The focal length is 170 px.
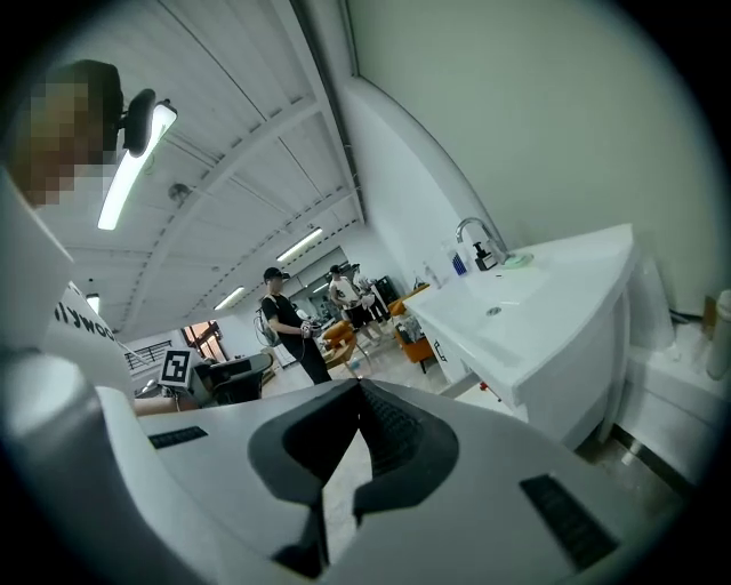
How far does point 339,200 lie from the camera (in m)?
3.05

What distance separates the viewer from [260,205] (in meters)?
2.25

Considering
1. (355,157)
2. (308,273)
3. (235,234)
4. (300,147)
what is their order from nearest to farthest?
(300,147) < (355,157) < (235,234) < (308,273)

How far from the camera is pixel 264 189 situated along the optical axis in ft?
6.55

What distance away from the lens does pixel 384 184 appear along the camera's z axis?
1.72m

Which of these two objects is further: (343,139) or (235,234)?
(235,234)

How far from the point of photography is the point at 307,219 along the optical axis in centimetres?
313.5

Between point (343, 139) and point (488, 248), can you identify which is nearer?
point (488, 248)

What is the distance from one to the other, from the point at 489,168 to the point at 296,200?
2.87 metres

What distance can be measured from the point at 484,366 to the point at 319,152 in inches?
107.85

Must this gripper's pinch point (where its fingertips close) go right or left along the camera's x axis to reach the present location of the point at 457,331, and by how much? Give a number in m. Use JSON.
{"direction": "right", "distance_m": 0.238}

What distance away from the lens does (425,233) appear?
148.7 centimetres

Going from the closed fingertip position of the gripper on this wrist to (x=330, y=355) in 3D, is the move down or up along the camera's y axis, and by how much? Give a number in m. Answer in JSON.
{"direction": "down", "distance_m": 0.765}

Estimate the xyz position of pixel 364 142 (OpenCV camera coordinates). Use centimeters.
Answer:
(1.3, -150.6, 139.2)

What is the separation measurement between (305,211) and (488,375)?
3.62 m

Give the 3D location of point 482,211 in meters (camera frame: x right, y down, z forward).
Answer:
(0.680, -0.466, 0.817)

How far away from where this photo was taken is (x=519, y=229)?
0.65 meters

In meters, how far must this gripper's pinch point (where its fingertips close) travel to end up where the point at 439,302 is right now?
0.70

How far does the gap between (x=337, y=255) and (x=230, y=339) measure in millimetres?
3792

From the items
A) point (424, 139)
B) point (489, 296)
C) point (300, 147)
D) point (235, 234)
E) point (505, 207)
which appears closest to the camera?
point (489, 296)

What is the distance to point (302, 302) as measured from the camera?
14.230 feet

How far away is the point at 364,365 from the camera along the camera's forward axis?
2498 millimetres

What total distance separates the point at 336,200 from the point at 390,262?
6.776ft

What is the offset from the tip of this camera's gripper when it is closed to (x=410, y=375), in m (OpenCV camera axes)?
(0.485, 0.784, 1.519)

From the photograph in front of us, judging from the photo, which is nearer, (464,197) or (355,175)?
(464,197)

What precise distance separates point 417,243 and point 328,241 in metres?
3.07

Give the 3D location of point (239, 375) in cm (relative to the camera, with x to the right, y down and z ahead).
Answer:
(-19.6, 12.9, 22.2)
